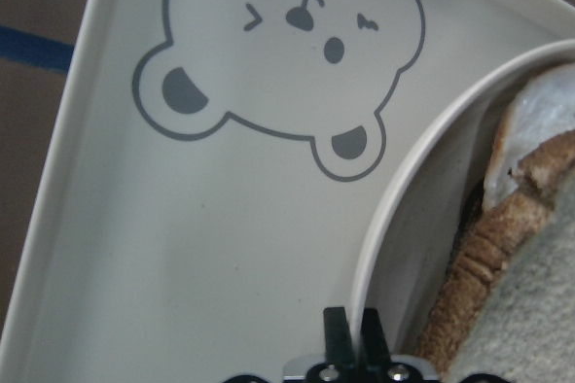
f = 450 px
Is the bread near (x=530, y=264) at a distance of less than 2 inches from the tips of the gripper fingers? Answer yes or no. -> no
